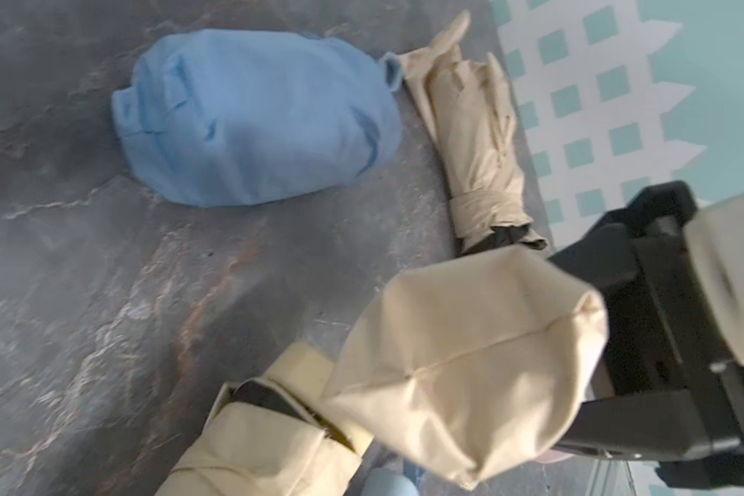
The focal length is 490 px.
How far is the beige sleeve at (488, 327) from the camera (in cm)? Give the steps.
Real span ≈ 6.0 cm
Edges: (413, 460), (531, 252)
Apparent span = √((531 − 413)² + (460 − 252)²) = 239 px
Depth = focal length × real span ÷ apparent span = 490 × 6.0 ÷ 239 = 12.3 cm
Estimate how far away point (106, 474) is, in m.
0.182
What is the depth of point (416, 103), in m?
0.383
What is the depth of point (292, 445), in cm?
18.0
